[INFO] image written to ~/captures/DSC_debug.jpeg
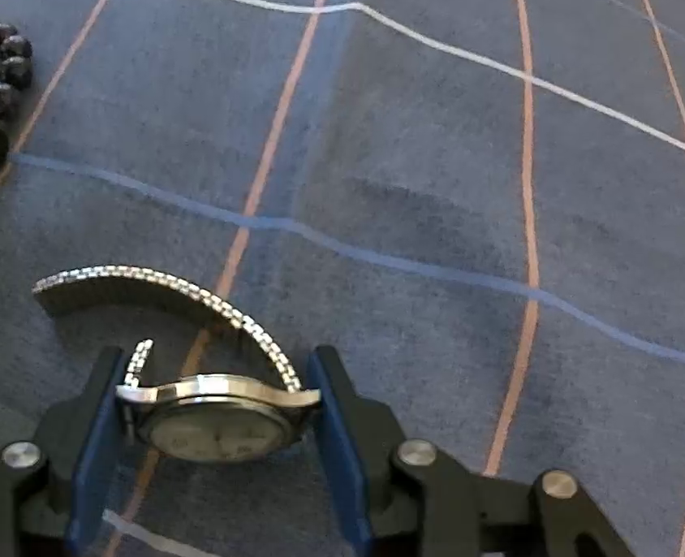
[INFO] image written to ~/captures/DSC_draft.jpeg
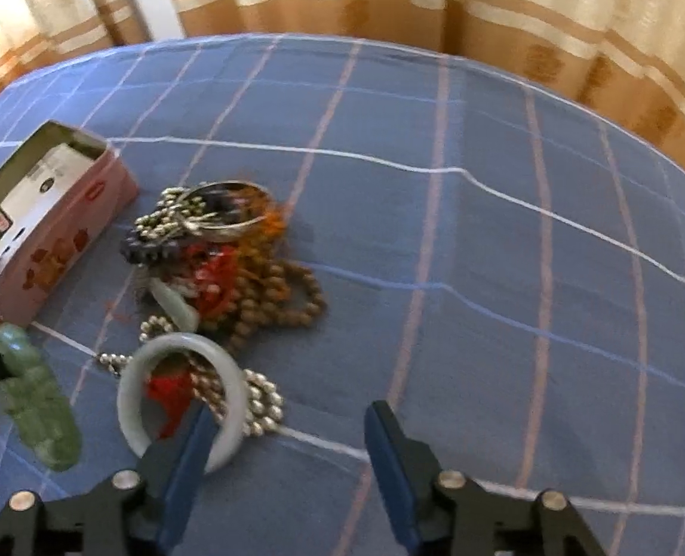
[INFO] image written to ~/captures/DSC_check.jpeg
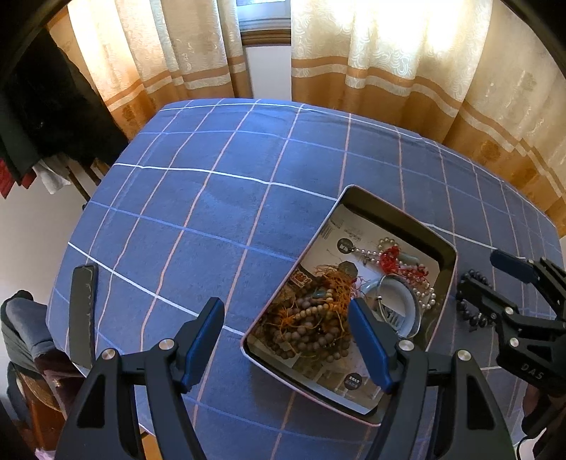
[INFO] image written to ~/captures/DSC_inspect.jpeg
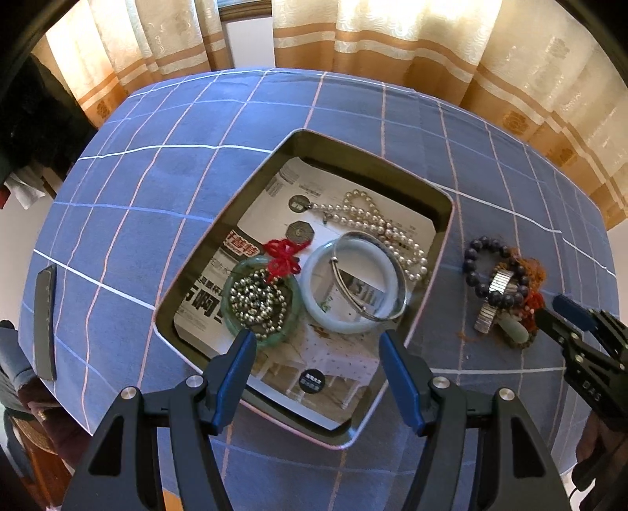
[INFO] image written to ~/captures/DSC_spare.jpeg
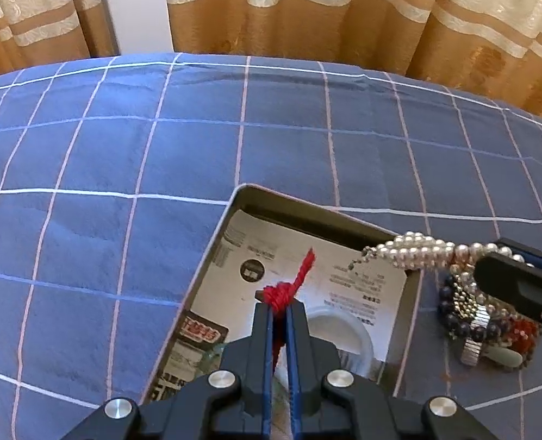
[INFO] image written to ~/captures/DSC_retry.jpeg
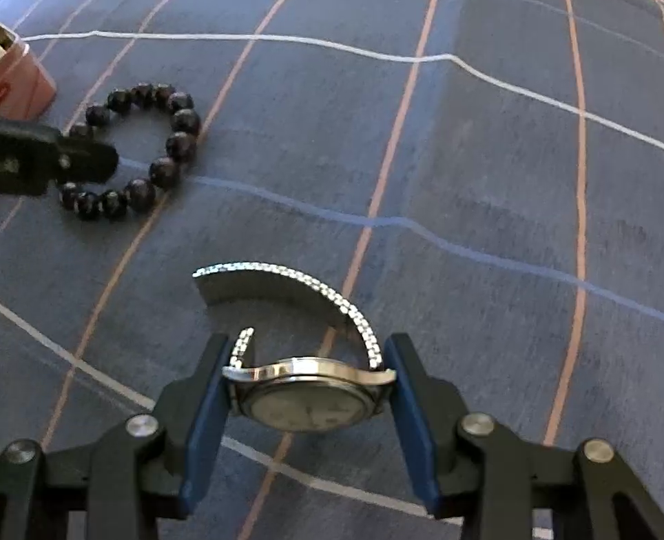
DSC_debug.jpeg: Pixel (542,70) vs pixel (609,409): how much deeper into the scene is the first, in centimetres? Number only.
4.3

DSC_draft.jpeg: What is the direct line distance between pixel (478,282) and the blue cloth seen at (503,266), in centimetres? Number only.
2.3

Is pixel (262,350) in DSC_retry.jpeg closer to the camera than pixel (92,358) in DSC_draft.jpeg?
Yes

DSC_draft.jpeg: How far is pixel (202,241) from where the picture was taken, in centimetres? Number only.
18.3

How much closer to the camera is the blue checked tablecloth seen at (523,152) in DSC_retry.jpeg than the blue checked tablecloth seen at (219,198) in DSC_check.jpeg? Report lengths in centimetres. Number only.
10.4

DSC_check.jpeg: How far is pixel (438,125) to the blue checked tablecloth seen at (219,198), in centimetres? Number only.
72.8

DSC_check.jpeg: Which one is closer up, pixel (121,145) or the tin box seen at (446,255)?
tin box seen at (446,255)

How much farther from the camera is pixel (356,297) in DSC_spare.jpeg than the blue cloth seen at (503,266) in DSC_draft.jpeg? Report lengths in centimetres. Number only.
4.3

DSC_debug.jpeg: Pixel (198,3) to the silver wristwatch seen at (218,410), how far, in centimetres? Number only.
15.6

